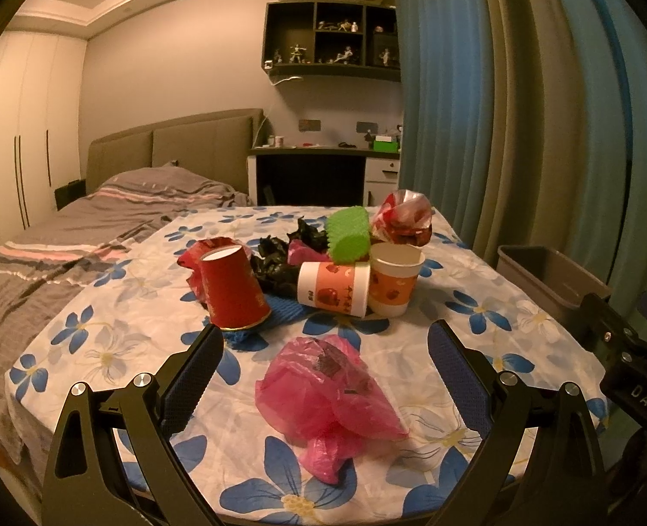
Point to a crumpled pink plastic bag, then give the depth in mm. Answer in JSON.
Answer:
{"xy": [329, 388], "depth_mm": 138}

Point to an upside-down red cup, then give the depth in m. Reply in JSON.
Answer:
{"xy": [233, 289], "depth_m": 0.264}

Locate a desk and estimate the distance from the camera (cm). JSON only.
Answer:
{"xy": [311, 169], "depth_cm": 166.9}

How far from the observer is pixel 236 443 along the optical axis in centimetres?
16.5

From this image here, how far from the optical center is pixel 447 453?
6.01 inches

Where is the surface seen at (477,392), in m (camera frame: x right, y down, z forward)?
(0.048, 0.041, 0.064)

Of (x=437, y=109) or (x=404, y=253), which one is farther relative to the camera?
(x=437, y=109)

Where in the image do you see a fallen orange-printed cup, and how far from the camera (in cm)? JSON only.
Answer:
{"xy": [332, 289], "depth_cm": 29.4}

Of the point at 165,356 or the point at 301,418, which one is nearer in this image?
the point at 301,418

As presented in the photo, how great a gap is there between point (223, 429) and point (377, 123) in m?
2.175

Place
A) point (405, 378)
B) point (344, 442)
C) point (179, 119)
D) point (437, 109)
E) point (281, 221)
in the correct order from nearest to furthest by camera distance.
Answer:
point (344, 442), point (405, 378), point (281, 221), point (437, 109), point (179, 119)

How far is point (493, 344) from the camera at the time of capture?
0.875 feet

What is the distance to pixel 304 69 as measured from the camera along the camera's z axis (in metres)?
1.517

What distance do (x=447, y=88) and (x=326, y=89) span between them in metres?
1.262

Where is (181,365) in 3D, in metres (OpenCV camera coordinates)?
(-0.049, 0.036, 0.076)

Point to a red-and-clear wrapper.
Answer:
(402, 221)

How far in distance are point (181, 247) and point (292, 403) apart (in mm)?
470

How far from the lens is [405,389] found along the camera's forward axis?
221 mm

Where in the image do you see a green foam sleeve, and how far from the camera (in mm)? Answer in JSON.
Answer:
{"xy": [348, 235], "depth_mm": 295}

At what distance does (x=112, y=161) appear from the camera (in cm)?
161.5

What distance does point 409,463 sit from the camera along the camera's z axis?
0.494ft

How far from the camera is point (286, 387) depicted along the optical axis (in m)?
0.151

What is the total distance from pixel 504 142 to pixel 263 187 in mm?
1447
